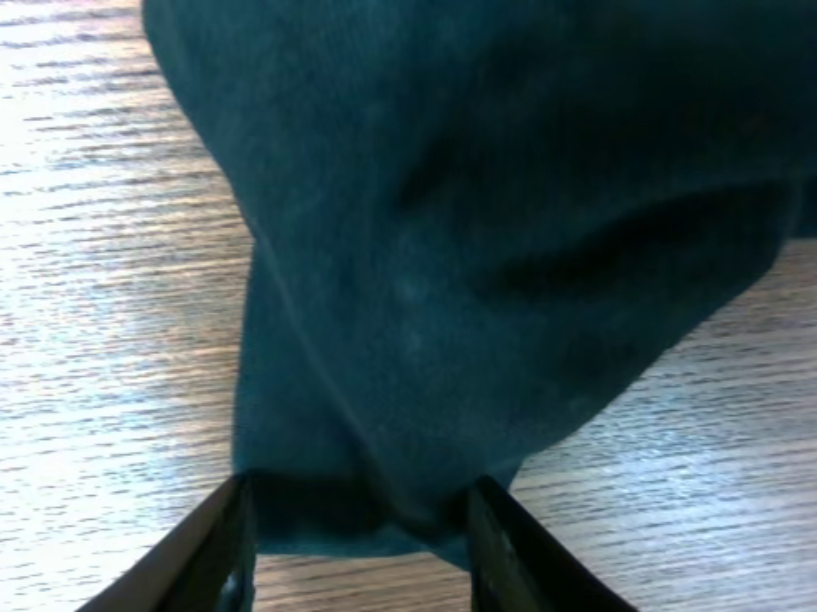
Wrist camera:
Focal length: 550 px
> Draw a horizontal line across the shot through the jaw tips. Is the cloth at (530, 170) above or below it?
above
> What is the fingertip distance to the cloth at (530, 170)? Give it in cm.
6.1
